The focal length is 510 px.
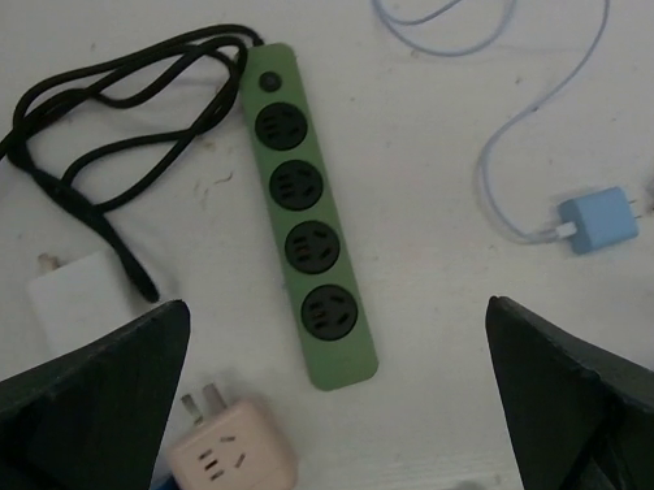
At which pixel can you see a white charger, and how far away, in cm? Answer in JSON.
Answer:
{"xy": [79, 303], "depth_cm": 32.8}

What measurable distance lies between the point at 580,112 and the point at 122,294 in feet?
1.23

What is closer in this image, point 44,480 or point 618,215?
point 44,480

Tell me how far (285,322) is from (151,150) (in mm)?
160

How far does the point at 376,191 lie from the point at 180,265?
5.95 inches

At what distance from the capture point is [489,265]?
37.5cm

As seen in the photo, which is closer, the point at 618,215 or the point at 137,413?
the point at 137,413

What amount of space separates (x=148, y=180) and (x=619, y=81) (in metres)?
0.39

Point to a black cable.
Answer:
[112,100]

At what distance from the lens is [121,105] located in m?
0.38

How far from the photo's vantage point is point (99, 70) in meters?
0.37

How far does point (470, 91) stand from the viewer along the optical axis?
401mm

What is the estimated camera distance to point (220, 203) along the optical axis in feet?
1.23

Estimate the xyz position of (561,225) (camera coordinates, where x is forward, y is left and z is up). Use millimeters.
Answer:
(384, -184, 15)

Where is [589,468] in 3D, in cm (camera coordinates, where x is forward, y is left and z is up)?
(8.3, -4.4, -3.8)

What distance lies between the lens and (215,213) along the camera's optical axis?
0.37 meters

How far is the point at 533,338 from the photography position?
0.353 ft

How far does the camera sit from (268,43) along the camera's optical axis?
1.314 ft

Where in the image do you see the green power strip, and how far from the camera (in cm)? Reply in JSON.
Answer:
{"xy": [307, 250], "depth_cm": 34.2}

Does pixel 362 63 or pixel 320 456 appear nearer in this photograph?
pixel 320 456
